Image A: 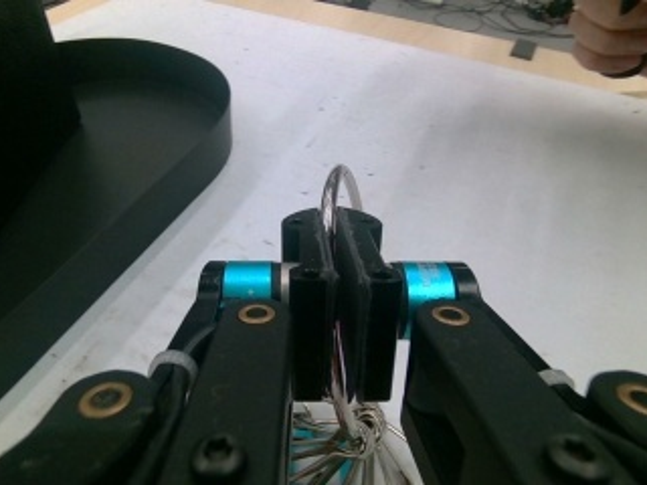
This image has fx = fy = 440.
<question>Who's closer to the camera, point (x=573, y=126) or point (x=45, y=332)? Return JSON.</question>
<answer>{"estimate": "point (x=45, y=332)"}</answer>
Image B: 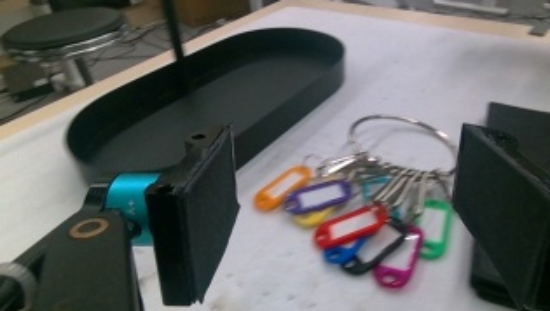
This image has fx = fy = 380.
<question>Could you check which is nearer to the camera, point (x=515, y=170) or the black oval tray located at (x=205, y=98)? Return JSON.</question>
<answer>{"estimate": "point (x=515, y=170)"}</answer>
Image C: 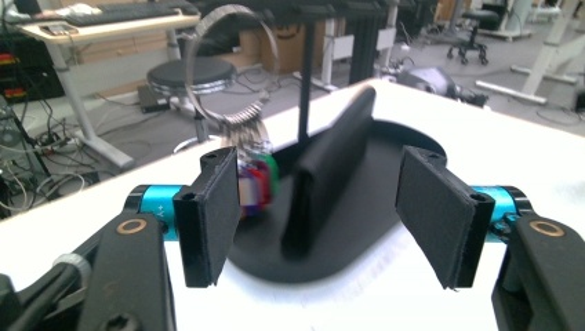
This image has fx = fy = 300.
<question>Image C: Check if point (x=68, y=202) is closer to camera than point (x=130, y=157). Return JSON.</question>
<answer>{"estimate": true}</answer>
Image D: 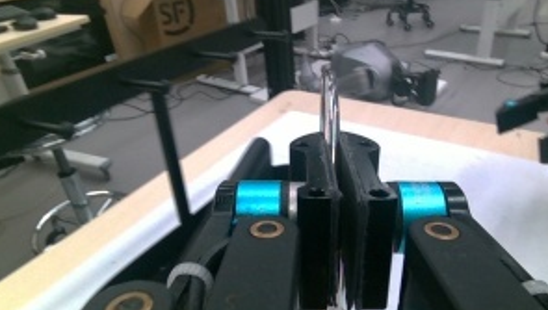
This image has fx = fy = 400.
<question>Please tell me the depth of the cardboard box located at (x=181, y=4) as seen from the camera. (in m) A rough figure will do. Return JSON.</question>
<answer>{"estimate_m": 2.43}</answer>
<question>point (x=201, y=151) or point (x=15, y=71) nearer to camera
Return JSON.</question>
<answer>{"estimate": "point (x=201, y=151)"}</answer>
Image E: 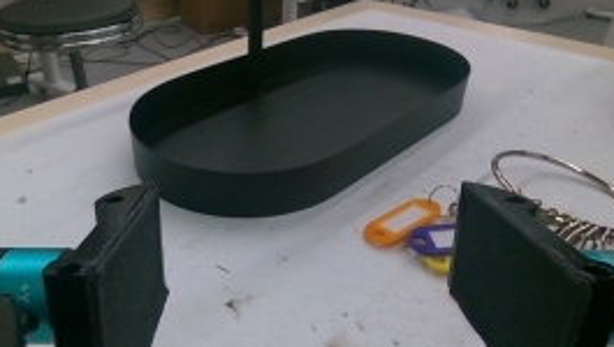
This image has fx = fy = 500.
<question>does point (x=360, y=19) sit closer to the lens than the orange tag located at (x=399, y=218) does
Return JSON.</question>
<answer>{"estimate": false}</answer>
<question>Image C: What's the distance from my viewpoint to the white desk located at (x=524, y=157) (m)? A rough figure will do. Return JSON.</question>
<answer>{"estimate_m": 0.41}</answer>
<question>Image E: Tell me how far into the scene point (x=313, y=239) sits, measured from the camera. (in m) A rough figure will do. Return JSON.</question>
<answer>{"estimate_m": 0.27}</answer>
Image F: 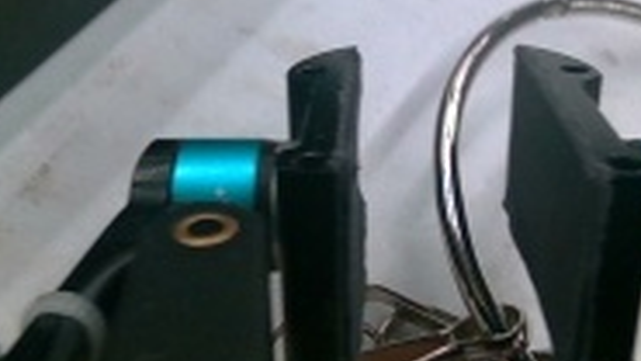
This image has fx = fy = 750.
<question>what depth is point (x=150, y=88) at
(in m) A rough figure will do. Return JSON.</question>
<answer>{"estimate_m": 0.13}</answer>
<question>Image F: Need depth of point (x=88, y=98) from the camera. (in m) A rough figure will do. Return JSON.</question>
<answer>{"estimate_m": 0.13}</answer>
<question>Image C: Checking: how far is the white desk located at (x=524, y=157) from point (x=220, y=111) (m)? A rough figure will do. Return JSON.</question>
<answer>{"estimate_m": 1.83}</answer>
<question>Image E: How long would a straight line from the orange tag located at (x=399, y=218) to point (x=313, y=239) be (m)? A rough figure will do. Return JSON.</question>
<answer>{"estimate_m": 0.05}</answer>
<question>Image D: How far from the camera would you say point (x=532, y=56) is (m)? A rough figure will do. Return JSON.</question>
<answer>{"estimate_m": 2.48}</answer>
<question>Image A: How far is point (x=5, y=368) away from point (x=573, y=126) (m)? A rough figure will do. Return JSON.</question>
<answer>{"estimate_m": 0.35}</answer>
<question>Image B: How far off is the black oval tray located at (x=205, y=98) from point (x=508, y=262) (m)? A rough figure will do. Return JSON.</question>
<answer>{"estimate_m": 0.36}</answer>
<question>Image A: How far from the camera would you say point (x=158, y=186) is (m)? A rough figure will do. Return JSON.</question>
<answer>{"estimate_m": 0.19}</answer>
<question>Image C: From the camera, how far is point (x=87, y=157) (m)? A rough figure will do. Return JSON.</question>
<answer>{"estimate_m": 1.49}</answer>
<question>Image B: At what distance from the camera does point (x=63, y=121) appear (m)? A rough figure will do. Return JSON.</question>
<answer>{"estimate_m": 0.40}</answer>
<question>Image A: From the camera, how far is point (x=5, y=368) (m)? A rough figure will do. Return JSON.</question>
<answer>{"estimate_m": 0.14}</answer>
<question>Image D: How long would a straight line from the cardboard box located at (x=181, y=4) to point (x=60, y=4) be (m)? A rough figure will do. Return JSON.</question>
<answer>{"estimate_m": 0.65}</answer>
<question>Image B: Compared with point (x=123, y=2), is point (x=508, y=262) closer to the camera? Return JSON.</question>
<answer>{"estimate": true}</answer>
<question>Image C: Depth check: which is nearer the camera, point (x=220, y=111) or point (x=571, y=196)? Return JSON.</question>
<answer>{"estimate": "point (x=571, y=196)"}</answer>
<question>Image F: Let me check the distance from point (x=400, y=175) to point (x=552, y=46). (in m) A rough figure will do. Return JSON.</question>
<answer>{"estimate_m": 0.04}</answer>
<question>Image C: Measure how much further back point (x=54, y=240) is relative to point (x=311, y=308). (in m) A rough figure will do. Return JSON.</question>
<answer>{"estimate_m": 0.05}</answer>
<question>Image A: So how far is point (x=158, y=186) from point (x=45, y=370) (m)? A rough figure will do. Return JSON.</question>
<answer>{"estimate_m": 0.09}</answer>
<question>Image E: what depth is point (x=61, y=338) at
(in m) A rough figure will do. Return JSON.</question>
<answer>{"estimate_m": 0.07}</answer>
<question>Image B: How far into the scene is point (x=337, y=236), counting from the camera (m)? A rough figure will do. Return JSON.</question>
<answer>{"estimate_m": 0.23}</answer>
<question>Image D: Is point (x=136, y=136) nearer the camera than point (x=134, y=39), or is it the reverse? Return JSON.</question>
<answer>{"estimate": "point (x=136, y=136)"}</answer>
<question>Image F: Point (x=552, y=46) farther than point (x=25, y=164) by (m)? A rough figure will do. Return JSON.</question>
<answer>{"estimate_m": 0.02}</answer>
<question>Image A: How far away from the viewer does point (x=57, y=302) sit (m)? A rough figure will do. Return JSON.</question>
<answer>{"estimate_m": 0.16}</answer>
